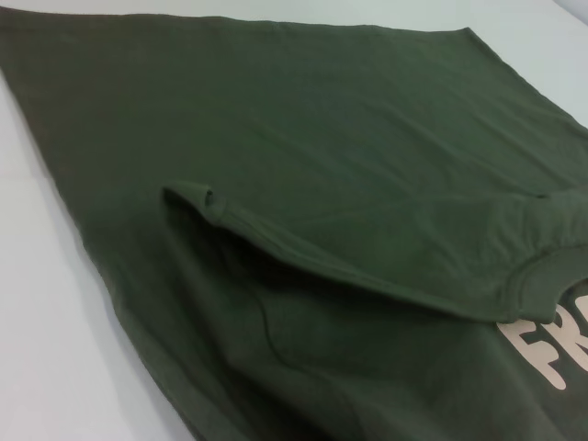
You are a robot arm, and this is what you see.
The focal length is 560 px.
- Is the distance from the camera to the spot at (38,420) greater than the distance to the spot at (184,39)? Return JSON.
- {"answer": false}
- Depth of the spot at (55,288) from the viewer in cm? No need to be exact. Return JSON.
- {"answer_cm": 24}
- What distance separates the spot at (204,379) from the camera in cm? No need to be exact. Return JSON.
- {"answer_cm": 22}
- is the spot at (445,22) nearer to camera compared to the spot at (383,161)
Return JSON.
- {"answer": false}
